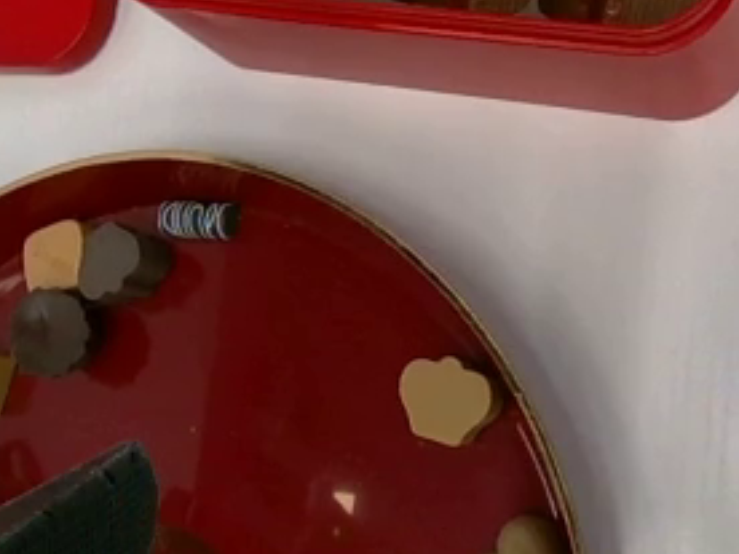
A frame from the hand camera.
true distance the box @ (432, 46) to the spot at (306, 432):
12.2 cm
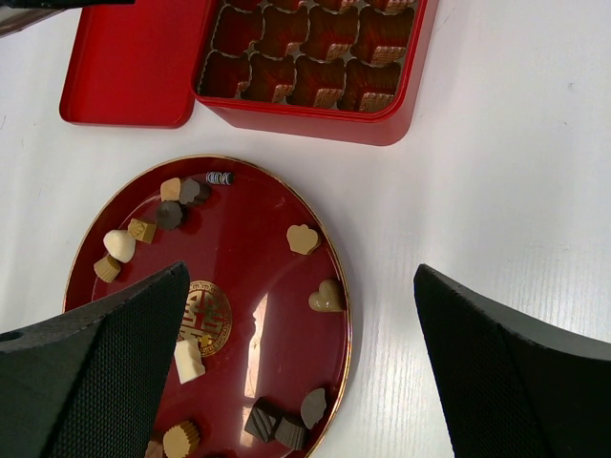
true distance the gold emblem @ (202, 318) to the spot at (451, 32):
33.0 cm
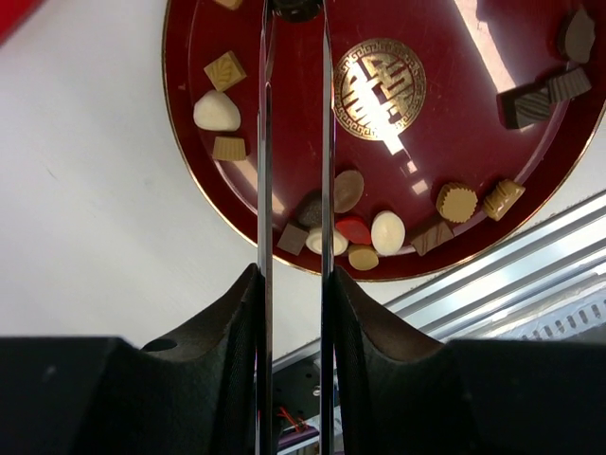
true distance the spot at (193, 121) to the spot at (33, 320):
29.1 cm
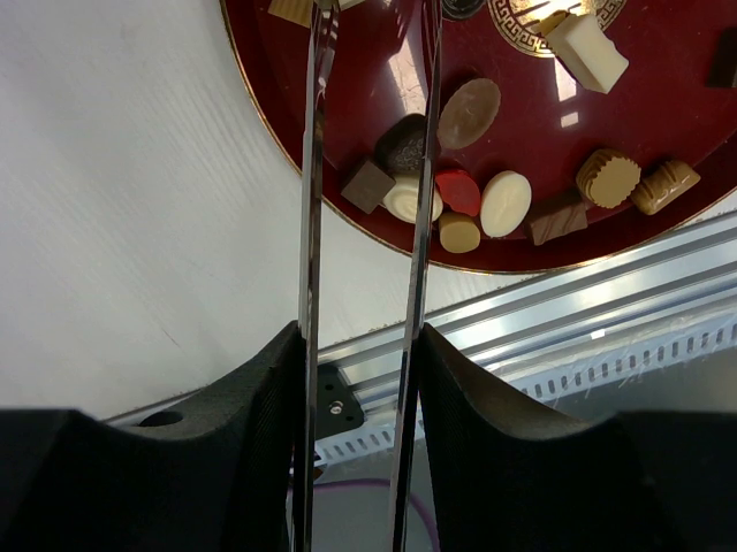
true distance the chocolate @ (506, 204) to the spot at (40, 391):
35.5 cm
